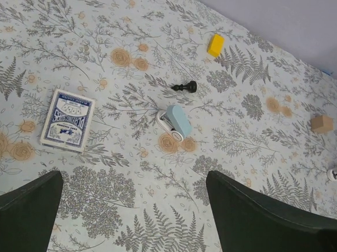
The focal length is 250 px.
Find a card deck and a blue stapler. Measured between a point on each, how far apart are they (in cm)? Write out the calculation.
Card deck: pixel (67, 120), depth ≈ 38.0 cm
Blue stapler: pixel (177, 121), depth ≈ 41.5 cm
Difference in the image plane ≈ 17.3 cm
Depth difference = 41.5 − 38.0 = 3.5 cm
Distance = √(difference in the image plane² + depth difference²) = √(17.3² + 3.5²) = 17.7 cm
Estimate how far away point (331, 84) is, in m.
0.658
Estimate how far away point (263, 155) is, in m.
0.513
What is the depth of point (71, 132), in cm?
37.6
